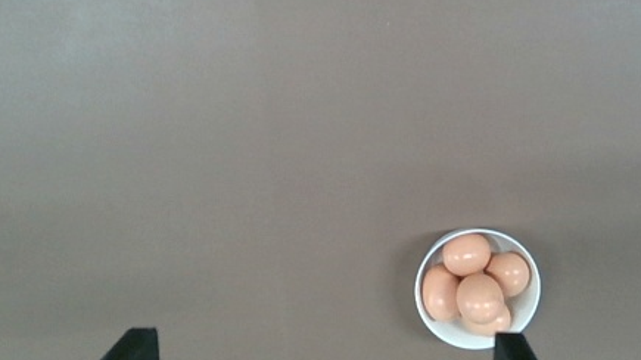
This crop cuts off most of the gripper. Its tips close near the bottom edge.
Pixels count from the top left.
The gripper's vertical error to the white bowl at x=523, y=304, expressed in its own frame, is 0.141 metres down.
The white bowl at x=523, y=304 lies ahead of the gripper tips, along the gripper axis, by 0.357 metres.
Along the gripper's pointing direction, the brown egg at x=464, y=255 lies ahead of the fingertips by 0.352 metres.
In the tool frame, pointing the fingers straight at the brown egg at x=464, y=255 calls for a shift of 0.102 metres to the right and 0.091 metres down.
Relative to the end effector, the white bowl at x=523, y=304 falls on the right.
